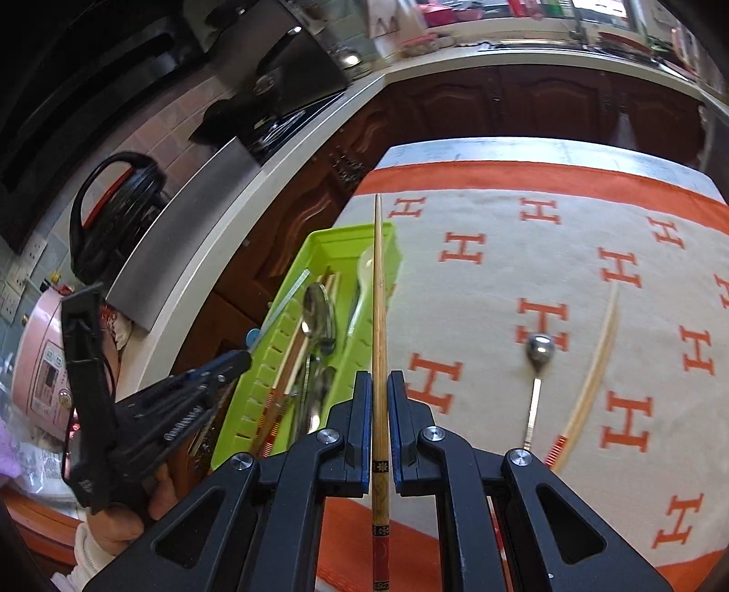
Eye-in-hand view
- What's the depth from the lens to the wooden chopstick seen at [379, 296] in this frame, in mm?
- 146 mm, roughly.
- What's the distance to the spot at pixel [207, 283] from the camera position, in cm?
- It's roughly 34.5 cm from the lens.
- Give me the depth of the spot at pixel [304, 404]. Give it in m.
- 0.251 m or so.
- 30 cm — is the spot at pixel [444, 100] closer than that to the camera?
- No.
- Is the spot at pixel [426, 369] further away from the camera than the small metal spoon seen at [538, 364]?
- Yes.
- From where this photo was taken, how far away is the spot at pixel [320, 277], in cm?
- Roughly 34.5 cm from the viewpoint.
